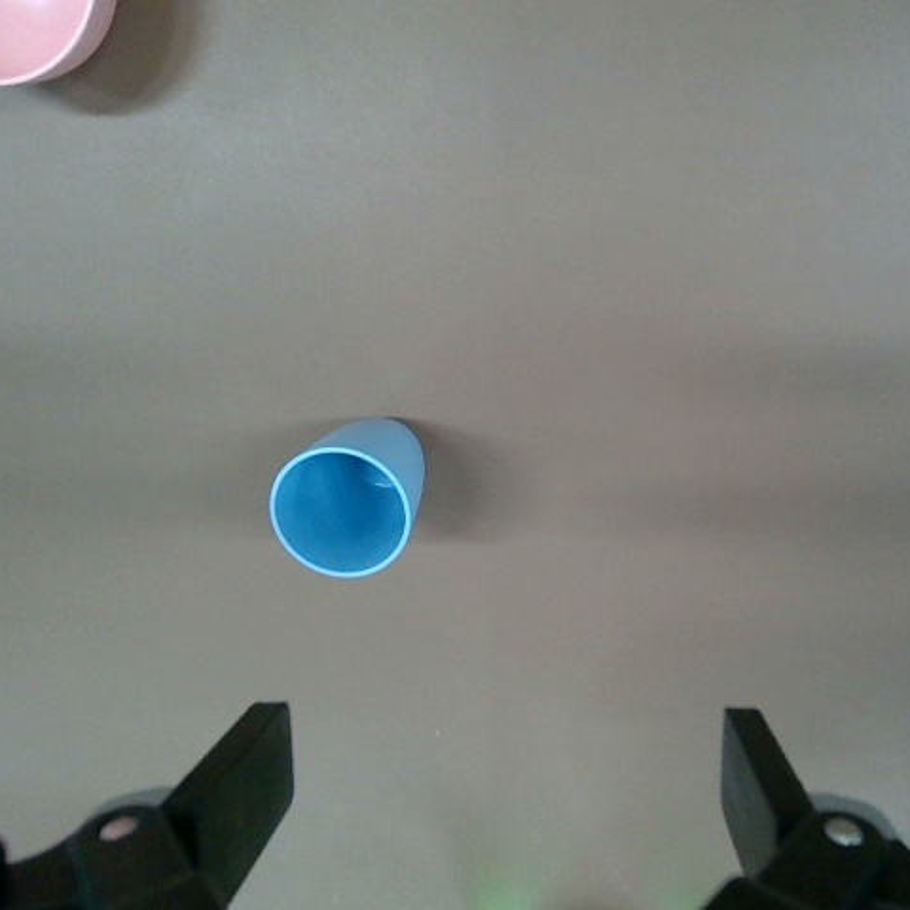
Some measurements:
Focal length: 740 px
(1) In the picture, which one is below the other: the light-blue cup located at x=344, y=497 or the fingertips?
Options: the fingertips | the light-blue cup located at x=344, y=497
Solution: the fingertips
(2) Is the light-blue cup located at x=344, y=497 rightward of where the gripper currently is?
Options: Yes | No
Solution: No
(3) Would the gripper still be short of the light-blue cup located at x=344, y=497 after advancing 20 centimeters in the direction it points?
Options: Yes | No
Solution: Yes
